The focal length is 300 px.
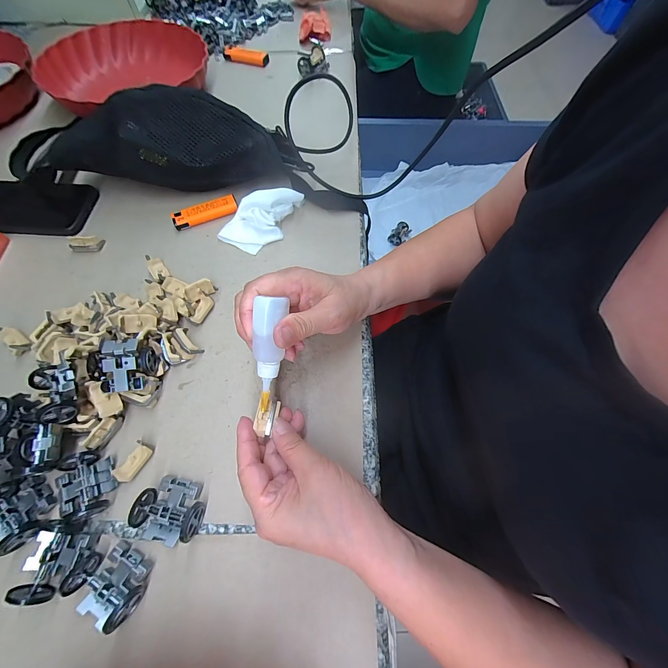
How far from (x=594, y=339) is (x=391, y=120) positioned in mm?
727

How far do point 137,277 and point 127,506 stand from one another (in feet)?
0.787

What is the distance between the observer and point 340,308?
0.240 m

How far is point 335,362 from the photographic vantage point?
302 mm

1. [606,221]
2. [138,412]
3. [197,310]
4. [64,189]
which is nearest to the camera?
[606,221]

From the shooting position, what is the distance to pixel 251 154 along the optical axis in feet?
1.172

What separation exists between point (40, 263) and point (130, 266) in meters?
0.109

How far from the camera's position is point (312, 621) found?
0.220 meters

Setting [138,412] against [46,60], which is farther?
[46,60]

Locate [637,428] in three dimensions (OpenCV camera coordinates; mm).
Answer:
(132, 41, 131)

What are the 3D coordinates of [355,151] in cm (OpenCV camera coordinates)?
(3.1, -26.8, 44.0)

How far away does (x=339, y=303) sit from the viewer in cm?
24.0

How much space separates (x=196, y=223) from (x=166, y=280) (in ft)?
0.297

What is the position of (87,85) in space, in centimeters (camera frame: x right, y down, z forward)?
(-42.4, -42.5, 51.5)

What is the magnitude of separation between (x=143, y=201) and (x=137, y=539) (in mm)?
389

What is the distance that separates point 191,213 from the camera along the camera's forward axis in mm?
373

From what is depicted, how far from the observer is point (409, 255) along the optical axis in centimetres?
31.2

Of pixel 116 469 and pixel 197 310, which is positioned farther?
pixel 197 310

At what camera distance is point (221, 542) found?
24.0 centimetres

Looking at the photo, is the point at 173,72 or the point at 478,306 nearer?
the point at 478,306

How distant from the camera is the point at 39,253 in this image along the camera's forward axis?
36.4 centimetres

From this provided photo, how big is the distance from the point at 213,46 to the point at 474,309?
69.5 cm

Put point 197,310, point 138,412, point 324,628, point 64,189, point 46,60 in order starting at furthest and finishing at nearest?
point 46,60
point 64,189
point 197,310
point 138,412
point 324,628
